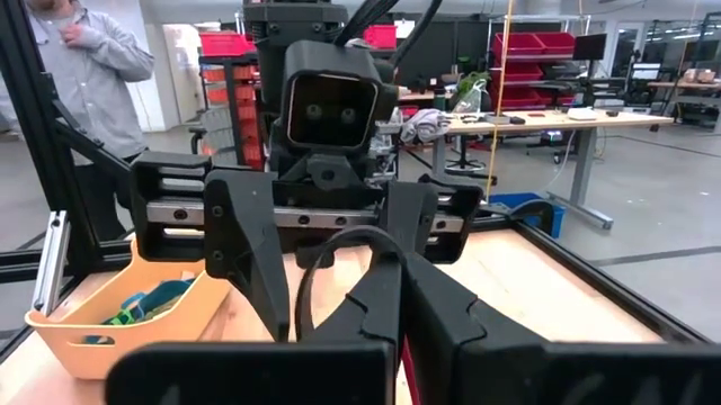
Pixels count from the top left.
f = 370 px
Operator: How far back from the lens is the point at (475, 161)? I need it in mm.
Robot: 3636 mm, roughly.
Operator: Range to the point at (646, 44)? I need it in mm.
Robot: The point at (646, 44) sits about 4871 mm away.
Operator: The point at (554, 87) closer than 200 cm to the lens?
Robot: no
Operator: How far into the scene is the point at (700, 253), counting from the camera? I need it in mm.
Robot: 2182 mm.
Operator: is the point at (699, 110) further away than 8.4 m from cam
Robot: no
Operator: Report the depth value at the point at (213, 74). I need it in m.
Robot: 2.370 m from the camera.
